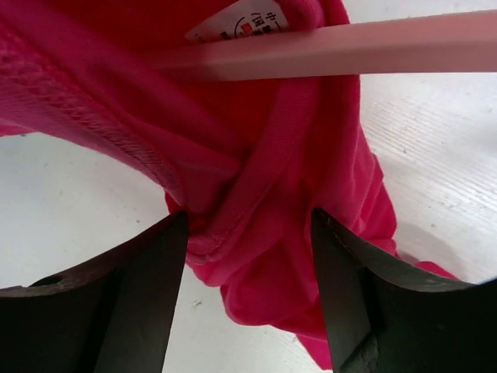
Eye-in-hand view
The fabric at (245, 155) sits 3.2 cm from the gripper's fingertips.
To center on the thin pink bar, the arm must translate right.
